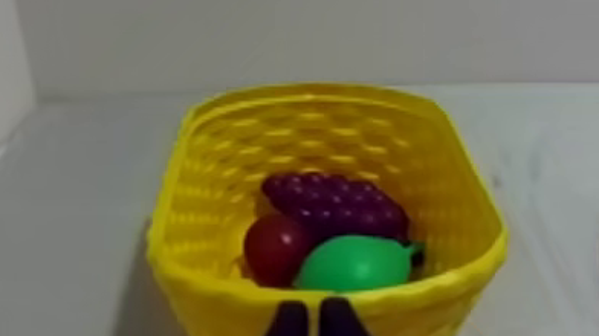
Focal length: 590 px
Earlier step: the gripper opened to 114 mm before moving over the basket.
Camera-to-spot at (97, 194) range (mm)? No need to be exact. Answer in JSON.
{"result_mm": 523}
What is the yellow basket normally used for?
Holding and carrying items
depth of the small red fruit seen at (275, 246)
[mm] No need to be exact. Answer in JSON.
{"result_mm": 385}
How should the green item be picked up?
Grip gently around its middle from above
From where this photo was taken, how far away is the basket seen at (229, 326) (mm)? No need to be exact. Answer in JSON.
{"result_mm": 266}
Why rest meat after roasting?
So it keeps its juices
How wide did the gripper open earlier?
The gripper opened to 114 mm.
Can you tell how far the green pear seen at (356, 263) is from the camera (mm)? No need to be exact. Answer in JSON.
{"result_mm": 348}
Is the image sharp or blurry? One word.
Blurry
